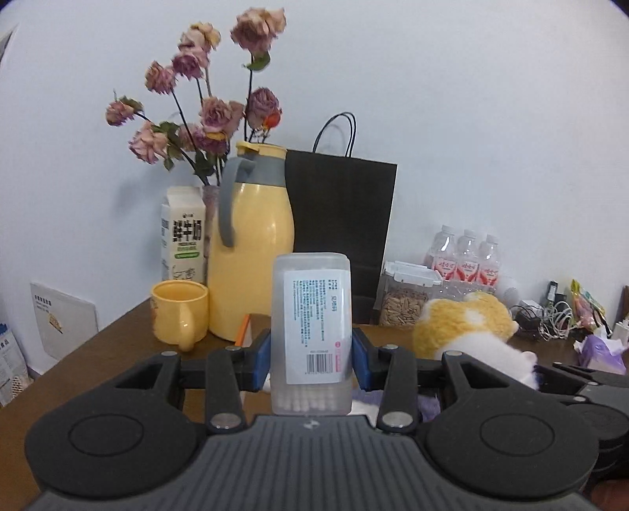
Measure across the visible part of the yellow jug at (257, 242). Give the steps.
Real size ≈ 13.1 cm
Endpoints: (210, 238), (293, 246)
Size in pixels = sqrt((293 - 210)^2 + (246 - 238)^2) = 83 px
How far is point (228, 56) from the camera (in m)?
0.577
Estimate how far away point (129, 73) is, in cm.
59.4
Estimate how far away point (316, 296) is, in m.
0.125
